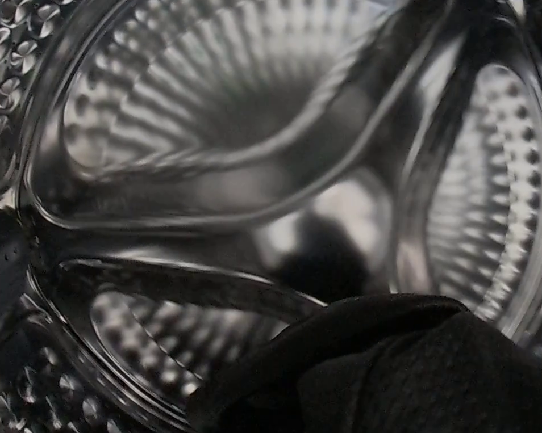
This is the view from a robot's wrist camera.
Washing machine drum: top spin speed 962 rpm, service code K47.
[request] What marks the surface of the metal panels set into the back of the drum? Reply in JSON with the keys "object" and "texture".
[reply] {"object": "metal panels at the back of the drum", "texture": "rows of small raised bumps fanning outwards"}
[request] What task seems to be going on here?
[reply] Loading or unloading a washing machine
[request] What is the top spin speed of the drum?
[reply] The drum's top spin speed is 962 rpm.
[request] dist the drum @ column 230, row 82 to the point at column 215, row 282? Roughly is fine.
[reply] Around 0.14 m.
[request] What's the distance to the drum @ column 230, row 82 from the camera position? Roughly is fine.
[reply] Around 0.20 m.
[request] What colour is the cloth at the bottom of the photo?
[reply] The cloth looks black or very dark.
